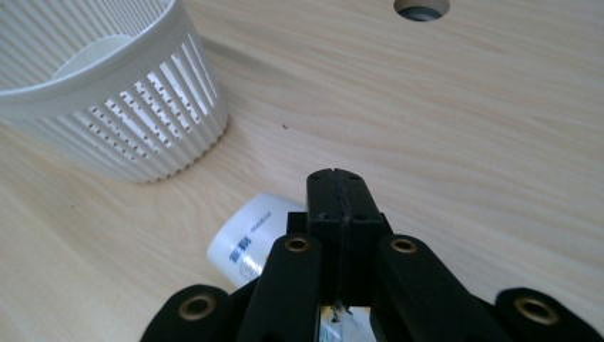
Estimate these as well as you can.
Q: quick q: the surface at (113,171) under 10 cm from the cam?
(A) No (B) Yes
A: (A) No
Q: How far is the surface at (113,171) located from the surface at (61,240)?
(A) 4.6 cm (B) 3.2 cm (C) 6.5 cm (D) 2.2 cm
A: (C) 6.5 cm
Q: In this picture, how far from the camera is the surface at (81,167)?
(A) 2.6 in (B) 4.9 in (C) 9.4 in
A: (C) 9.4 in
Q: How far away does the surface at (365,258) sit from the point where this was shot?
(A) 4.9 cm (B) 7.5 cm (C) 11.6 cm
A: (B) 7.5 cm
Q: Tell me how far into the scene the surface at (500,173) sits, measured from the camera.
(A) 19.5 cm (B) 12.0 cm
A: (A) 19.5 cm
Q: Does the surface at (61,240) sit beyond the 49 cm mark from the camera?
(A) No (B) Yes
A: (A) No
